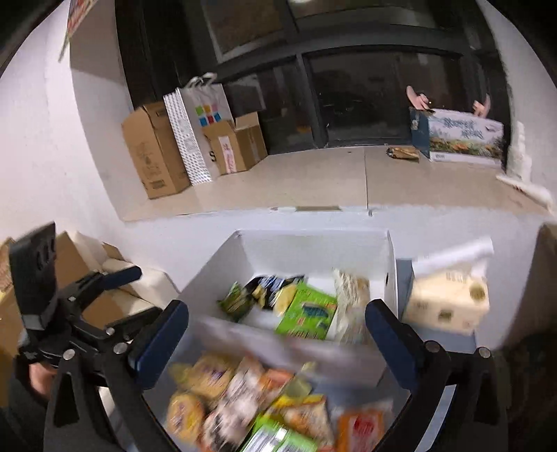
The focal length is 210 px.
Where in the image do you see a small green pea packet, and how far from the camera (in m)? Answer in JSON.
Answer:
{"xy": [233, 301], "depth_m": 0.369}

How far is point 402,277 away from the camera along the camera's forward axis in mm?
352

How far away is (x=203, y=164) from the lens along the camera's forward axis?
0.74 metres

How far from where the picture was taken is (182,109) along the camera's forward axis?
616 millimetres

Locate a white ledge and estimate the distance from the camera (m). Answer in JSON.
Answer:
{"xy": [279, 181], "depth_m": 0.573}

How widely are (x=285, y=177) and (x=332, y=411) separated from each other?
56.0cm

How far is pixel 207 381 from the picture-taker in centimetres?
25.8

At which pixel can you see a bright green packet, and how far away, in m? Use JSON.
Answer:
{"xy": [308, 311], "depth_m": 0.324}

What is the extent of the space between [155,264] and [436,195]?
0.98 meters

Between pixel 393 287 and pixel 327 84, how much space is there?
81.9cm

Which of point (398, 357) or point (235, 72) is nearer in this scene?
point (398, 357)

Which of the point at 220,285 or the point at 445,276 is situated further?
the point at 220,285

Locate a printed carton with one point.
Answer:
(460, 136)

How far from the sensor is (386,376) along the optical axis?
0.721 feet

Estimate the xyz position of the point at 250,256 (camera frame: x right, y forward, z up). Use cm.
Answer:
(-5.0, 44.4, -3.3)

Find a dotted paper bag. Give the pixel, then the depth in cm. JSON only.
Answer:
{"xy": [191, 132], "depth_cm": 67.2}

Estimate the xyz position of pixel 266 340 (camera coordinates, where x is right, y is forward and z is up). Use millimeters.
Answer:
(-9, 204, -103)

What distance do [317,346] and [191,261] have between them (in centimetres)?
58.7

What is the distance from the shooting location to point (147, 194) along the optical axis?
84.8 cm

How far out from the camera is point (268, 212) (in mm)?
442

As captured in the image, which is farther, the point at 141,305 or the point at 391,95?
the point at 141,305

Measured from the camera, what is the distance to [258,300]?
360 mm

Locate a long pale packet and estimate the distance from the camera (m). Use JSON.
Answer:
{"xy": [350, 296], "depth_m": 0.308}
